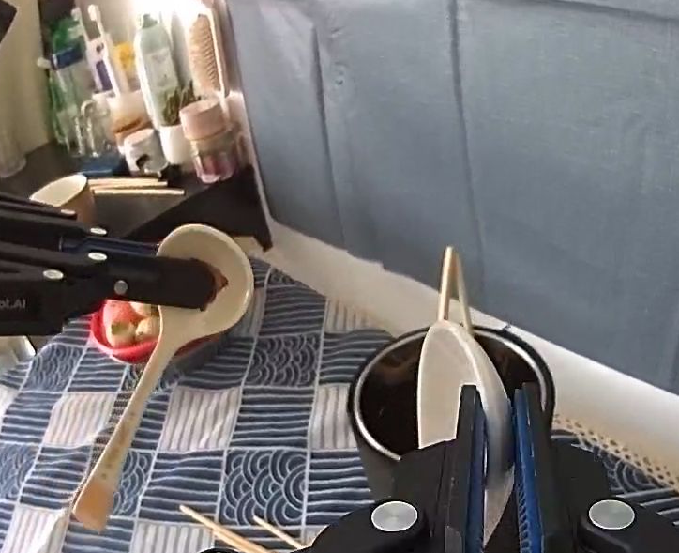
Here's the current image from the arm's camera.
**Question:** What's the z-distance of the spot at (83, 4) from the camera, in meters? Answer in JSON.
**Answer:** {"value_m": 1.060}

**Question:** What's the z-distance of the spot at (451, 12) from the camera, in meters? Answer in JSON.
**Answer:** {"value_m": 0.408}

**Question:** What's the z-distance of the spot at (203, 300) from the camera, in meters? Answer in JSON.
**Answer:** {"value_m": 0.227}

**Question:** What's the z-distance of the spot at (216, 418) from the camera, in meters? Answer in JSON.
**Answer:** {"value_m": 0.522}

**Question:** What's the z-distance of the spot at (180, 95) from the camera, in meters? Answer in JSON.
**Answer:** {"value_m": 0.801}

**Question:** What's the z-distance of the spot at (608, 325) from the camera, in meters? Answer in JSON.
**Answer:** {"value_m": 0.440}

